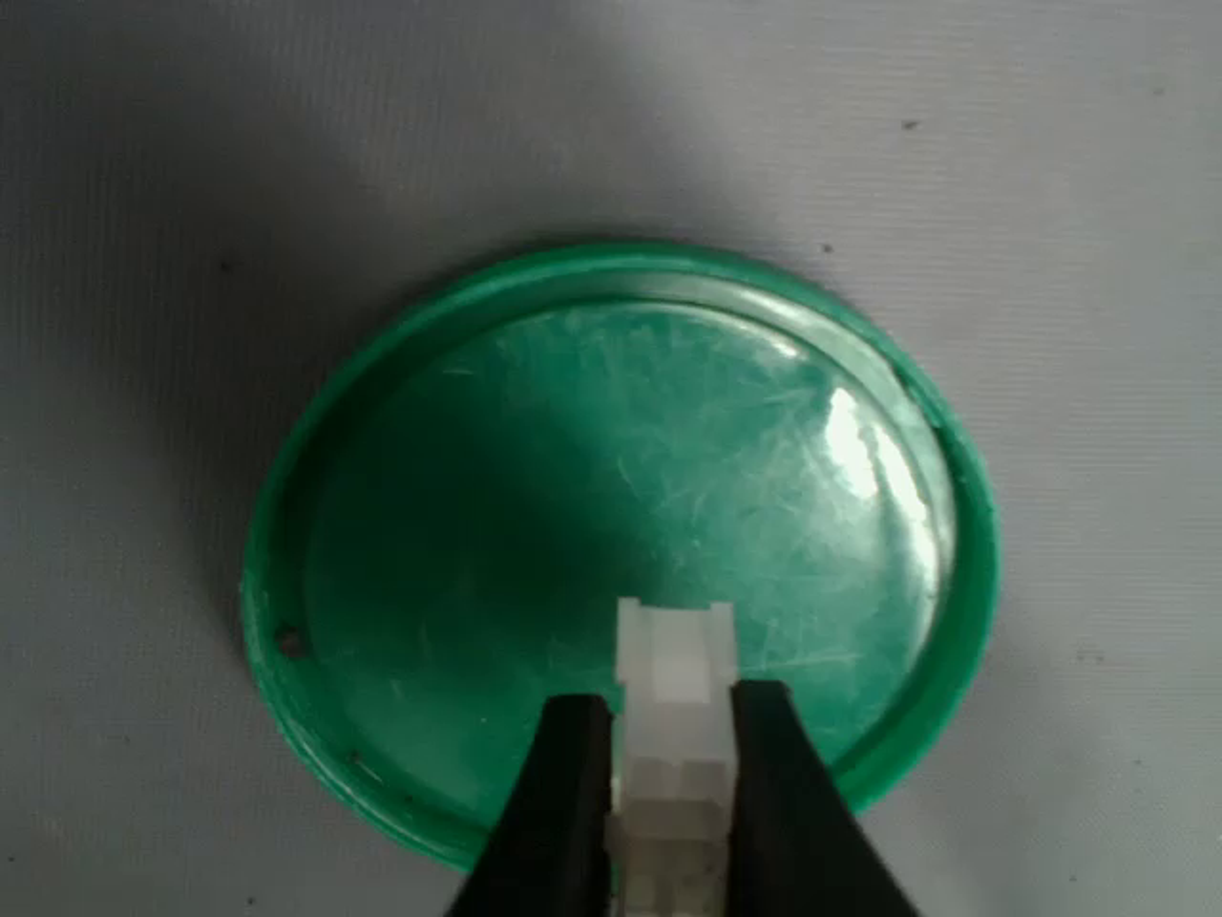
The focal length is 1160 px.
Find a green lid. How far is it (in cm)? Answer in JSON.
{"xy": [663, 425], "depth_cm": 12.7}
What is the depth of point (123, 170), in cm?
11.4
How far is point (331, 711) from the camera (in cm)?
14.0
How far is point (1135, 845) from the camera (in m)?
0.17
